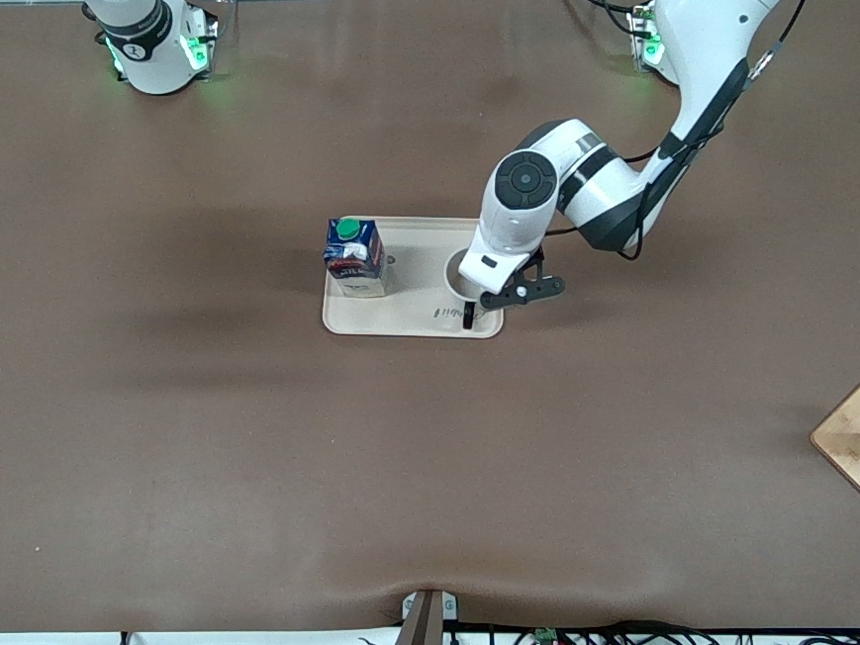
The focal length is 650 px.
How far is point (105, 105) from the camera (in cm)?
128.0
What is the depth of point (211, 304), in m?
1.132
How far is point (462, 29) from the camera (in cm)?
131.5
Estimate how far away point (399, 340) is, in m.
1.105
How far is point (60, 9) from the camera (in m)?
1.365
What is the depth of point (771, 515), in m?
0.993
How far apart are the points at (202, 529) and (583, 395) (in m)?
0.634
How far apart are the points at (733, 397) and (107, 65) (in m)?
1.304
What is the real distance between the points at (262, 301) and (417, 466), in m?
0.388
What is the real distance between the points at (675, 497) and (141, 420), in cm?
85.6
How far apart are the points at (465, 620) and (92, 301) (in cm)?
80.9
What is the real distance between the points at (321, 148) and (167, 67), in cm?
32.9
